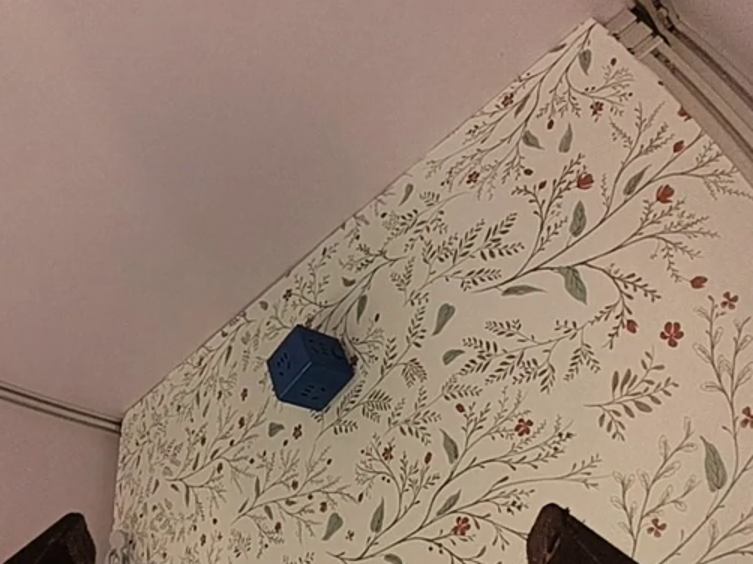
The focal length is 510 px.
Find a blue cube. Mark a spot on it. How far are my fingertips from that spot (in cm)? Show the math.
Where the fingertips would meet: at (311, 545), depth ≈ 9.3 cm
Blue cube: at (311, 368), depth ≈ 48.9 cm
Forward = object depth - fingertip depth = 48.9 - 9.3 = 39.6 cm
Right of the fingertips ≈ 0.5 cm
Down from the fingertips ≈ 3.0 cm
Distance = sqrt(forward^2 + right^2 + down^2) = sqrt(39.6^2 + 0.5^2 + 3.0^2) = 39.7 cm
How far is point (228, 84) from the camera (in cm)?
47.3
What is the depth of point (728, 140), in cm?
27.4
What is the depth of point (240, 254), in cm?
67.1
